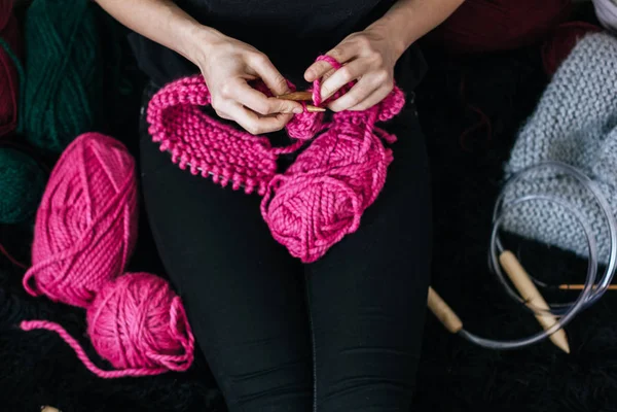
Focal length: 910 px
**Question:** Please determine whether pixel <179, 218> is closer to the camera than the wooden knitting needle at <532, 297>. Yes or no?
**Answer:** Yes.

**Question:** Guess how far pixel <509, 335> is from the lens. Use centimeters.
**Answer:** 109.7 cm.

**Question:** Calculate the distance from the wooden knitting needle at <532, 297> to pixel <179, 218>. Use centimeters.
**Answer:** 44.4 cm.

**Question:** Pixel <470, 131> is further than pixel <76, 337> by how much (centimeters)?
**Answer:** 17.1 cm.

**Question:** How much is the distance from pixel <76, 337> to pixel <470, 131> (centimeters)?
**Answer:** 57.3 cm.

